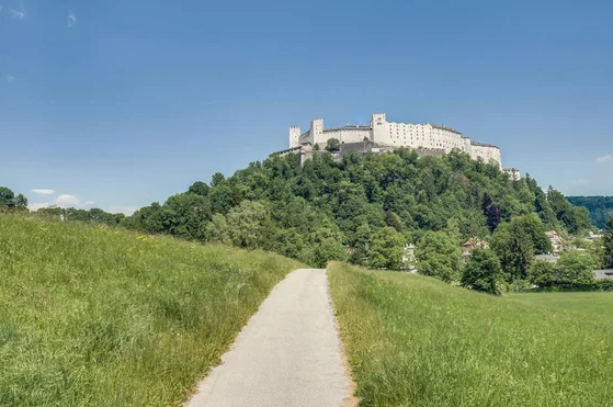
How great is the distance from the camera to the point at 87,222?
16.8m

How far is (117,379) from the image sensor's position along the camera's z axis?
5.28 m

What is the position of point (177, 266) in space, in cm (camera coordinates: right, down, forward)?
(-392, 190, 1244)

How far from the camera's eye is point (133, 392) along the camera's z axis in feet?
16.9

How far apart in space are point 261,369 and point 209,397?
1363 mm

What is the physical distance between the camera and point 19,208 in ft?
49.7

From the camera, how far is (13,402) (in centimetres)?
426

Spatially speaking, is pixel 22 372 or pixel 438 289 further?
pixel 438 289

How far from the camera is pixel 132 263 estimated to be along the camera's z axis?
11.1 metres

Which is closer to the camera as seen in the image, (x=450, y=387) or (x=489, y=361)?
(x=450, y=387)

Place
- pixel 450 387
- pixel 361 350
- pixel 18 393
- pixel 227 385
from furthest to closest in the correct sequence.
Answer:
pixel 361 350 → pixel 227 385 → pixel 450 387 → pixel 18 393

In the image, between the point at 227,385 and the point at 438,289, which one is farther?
the point at 438,289

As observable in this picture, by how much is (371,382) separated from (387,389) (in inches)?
13.7

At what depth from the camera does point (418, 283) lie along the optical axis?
2924 cm

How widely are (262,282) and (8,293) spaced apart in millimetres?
10395

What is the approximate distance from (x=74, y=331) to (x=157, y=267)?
5634mm

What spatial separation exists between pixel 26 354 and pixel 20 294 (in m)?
2.71

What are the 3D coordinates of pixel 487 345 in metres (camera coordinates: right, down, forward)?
(3.95, 3.09, 9.00)

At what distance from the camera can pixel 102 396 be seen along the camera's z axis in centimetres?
476

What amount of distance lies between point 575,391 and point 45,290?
9.17 m

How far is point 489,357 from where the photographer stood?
7809 mm

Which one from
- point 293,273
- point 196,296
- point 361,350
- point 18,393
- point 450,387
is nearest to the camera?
point 18,393

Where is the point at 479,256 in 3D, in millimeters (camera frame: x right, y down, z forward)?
(32413, 9887, 77096)
